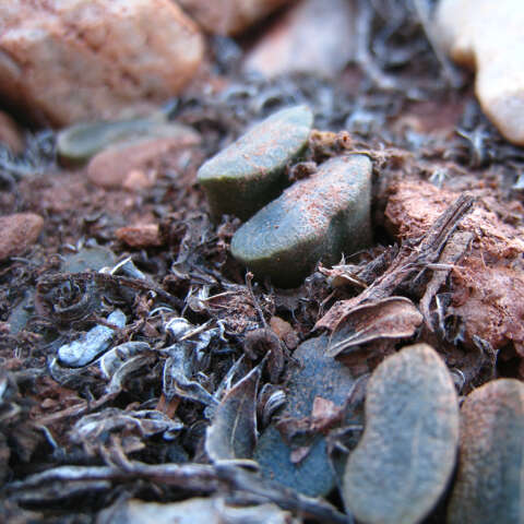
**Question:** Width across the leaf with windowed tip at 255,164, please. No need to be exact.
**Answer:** 9 millimeters

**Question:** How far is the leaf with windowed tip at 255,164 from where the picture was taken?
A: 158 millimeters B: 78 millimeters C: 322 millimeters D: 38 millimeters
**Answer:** B

